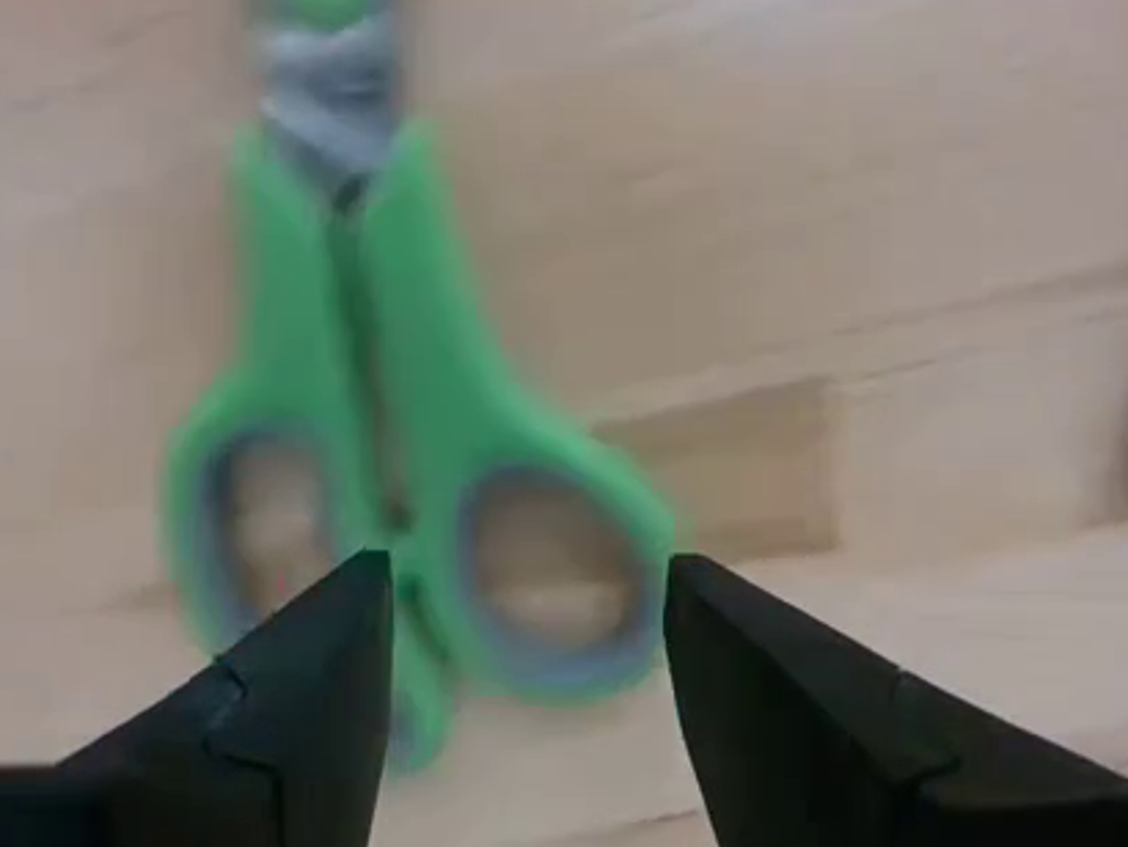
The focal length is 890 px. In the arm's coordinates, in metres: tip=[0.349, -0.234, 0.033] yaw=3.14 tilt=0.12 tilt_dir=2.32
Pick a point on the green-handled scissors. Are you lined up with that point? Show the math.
Green-handled scissors: pixel (372, 413)
Where the gripper would land: (511, 493)
Offset right in the picture ≈ -0.021 m
Offset up in the picture ≈ 0.013 m
Picture right, in the arm's axes = (cos(yaw), sin(yaw)) = (cos(3.14), sin(3.14)) = (-1.000, 0.002)
Picture up, in the arm's axes = (-sin(yaw), cos(yaw)) = (-0.002, -1.000)
Move = offset right × picture right + offset up × picture up = -0.021 × (-1.000, 0.002) + 0.013 × (-0.002, -1.000) = (0.021, -0.013) m
New position = tip + move = (0.349, -0.234) + (0.021, -0.013) = (0.370, -0.247) m
Length of the move = √(0.021² + (-0.013)²) = 0.025 m
Lined up (within 0.02 m)? 0.025 ≥ 0.02, so no
